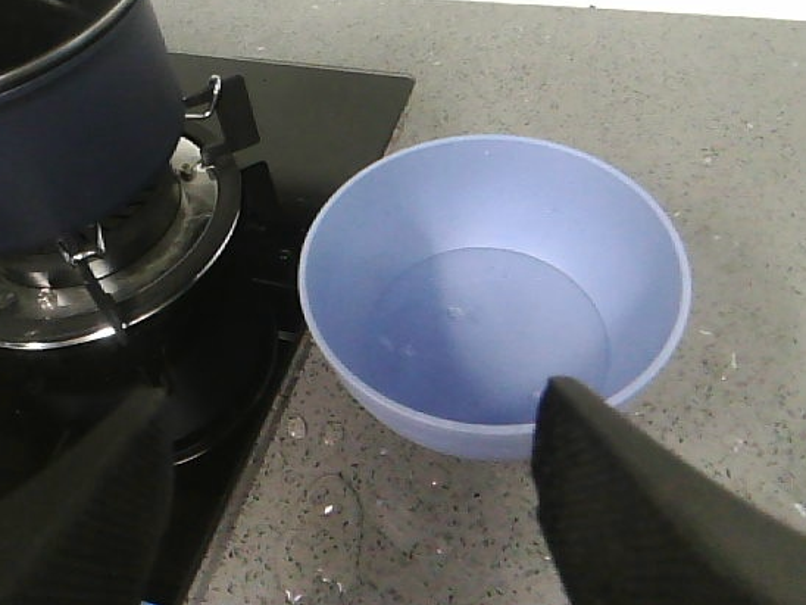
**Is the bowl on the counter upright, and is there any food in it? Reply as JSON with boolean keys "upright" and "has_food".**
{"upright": true, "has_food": false}

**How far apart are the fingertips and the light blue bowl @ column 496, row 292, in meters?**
around 0.239 metres

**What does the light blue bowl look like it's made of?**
It looks like plastic.

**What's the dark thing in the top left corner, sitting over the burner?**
It's a dark blue cooking pot.

